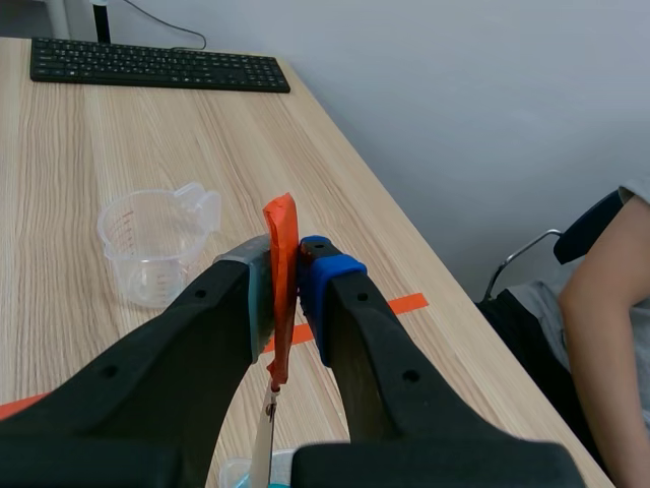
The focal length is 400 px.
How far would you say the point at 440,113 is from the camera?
0.841m

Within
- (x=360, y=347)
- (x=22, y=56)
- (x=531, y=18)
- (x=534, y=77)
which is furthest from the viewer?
(x=534, y=77)

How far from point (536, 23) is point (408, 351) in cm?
82.1

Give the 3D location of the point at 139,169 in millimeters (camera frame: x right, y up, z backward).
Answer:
(-253, 96, -523)

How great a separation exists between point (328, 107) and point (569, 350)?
2.208 ft

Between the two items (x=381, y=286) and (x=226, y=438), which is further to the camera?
(x=381, y=286)

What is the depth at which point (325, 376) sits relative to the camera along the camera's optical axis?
1.282 feet

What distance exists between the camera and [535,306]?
709 mm

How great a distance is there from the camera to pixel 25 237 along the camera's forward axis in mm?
411

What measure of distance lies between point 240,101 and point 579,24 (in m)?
0.603

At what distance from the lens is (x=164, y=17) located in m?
0.889

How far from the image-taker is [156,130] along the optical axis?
58.8 cm

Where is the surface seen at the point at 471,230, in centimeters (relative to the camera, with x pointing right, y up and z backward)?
(35.4, 2.9, -99.9)

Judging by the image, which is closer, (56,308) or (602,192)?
(56,308)

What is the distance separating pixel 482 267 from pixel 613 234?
1.552 feet

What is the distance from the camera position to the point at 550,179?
2.816 feet

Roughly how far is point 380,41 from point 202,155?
44.7cm

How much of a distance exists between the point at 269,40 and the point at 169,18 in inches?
9.70

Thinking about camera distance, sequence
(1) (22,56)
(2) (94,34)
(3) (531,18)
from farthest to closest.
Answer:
(2) (94,34) > (3) (531,18) > (1) (22,56)

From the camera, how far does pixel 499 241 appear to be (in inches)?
39.18

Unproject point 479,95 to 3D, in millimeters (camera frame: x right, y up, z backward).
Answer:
(300, 295, -796)

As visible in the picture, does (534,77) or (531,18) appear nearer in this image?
(531,18)

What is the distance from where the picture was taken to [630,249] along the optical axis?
570 mm
